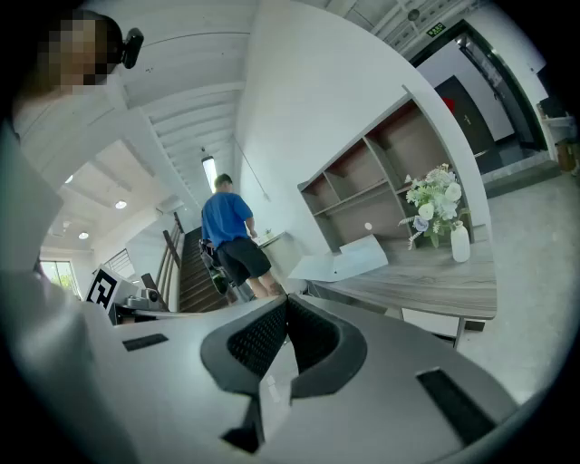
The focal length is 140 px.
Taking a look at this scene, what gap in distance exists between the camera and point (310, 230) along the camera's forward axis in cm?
144.3

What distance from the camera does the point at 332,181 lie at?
2.489 ft

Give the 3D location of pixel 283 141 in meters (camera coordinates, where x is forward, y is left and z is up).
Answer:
(1.093, 0.062, 0.798)

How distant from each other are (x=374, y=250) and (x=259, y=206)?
214.8 centimetres

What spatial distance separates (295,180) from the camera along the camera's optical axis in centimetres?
123.3

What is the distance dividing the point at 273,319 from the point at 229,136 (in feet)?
8.711

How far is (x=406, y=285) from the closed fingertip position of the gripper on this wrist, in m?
0.493

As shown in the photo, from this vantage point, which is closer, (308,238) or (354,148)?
(354,148)

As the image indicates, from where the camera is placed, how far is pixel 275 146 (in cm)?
122.0

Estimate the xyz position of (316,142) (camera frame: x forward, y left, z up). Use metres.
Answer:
(0.829, -0.180, 0.603)

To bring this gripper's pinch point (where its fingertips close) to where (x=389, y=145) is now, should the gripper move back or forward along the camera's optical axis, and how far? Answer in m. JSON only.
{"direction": "forward", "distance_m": 0.376}

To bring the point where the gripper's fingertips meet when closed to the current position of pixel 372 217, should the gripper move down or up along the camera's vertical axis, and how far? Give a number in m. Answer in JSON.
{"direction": "up", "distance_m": 0.140}

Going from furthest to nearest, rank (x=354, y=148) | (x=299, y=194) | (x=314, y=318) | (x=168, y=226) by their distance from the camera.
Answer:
(x=168, y=226) > (x=299, y=194) > (x=354, y=148) > (x=314, y=318)

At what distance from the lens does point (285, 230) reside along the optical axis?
6.549ft

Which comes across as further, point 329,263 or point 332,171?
point 329,263

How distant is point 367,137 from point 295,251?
1.744 m

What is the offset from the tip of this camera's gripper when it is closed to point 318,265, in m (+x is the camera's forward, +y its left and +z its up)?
(0.764, -0.192, -0.168)

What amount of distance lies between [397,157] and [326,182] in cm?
50.9

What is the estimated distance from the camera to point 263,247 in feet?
5.098

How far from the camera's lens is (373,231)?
79.8 cm

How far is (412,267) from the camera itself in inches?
16.17

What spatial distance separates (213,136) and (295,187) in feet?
5.572

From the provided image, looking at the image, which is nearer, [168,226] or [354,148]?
[354,148]

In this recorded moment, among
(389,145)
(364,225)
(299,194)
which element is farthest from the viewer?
(299,194)

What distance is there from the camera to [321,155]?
859mm

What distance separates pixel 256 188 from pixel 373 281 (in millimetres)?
2136

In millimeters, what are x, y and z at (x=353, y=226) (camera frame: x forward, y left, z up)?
(917, -450, 37)
